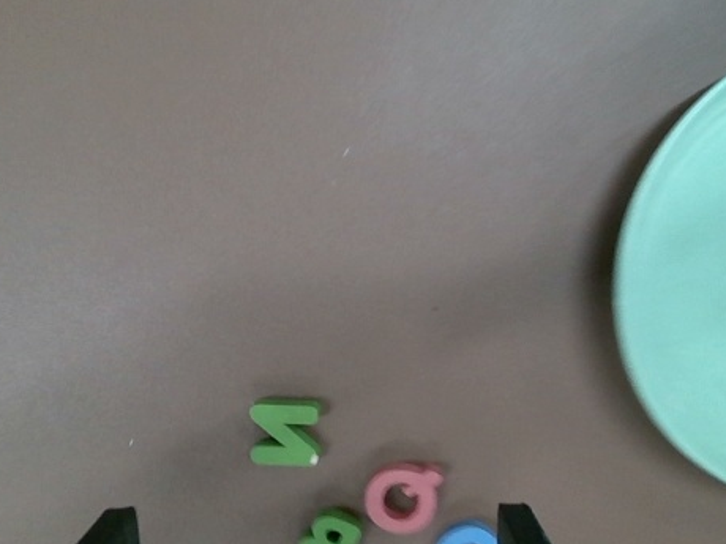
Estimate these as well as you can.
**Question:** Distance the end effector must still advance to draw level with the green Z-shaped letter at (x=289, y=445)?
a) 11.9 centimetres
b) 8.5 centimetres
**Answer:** a

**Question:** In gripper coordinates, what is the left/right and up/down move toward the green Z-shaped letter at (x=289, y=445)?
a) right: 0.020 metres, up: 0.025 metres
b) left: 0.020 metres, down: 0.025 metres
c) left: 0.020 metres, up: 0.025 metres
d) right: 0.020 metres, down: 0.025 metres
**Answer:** b

